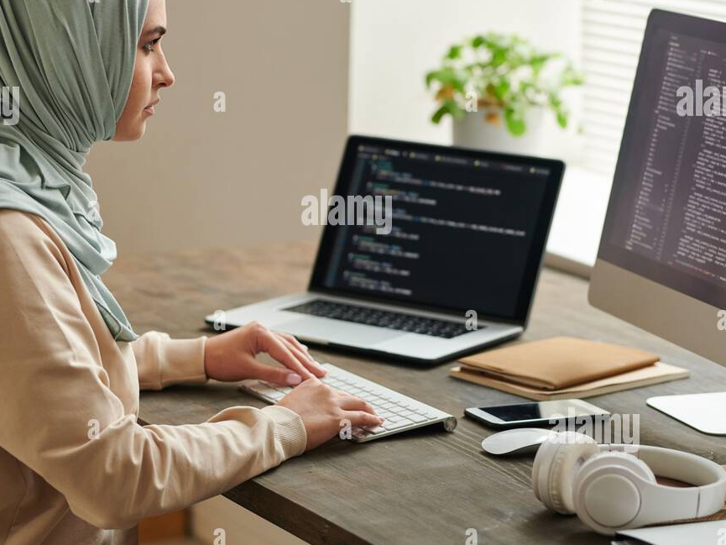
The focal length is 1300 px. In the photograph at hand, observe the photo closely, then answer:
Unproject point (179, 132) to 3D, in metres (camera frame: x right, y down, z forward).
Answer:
(-0.41, -0.31, 2.92)

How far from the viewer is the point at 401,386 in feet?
5.50

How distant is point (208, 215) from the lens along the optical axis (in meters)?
2.94

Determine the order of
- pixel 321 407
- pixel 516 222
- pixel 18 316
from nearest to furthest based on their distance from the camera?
pixel 18 316 < pixel 321 407 < pixel 516 222

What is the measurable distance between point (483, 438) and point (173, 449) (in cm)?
39

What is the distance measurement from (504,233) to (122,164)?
137 centimetres

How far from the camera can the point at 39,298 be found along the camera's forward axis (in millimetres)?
1203

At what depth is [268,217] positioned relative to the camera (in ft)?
9.26

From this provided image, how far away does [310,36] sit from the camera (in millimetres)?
2665

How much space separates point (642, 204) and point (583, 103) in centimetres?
121

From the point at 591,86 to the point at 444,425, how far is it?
1.53 metres

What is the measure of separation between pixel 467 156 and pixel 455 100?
655mm

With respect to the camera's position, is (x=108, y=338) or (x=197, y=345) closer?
(x=108, y=338)

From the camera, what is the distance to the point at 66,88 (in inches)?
52.7

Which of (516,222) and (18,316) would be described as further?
(516,222)

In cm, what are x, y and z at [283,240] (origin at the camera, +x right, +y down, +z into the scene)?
(-17, -7, 283)

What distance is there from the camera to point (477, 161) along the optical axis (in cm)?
195

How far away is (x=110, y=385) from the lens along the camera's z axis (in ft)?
4.49

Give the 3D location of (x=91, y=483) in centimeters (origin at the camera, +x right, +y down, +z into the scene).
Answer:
(-25, 20, 121)

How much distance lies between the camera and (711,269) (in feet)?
5.27

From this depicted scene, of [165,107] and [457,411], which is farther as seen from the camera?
[165,107]

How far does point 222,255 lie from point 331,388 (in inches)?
34.1

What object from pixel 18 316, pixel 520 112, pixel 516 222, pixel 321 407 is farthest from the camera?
pixel 520 112
